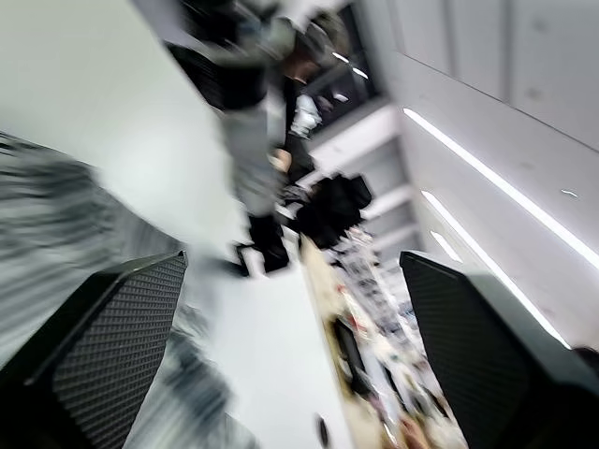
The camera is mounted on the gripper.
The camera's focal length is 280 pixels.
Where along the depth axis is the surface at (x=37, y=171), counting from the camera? 20.3 centimeters.
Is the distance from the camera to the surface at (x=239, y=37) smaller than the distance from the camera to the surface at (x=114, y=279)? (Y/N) N.
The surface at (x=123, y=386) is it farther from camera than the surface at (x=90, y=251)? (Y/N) N.
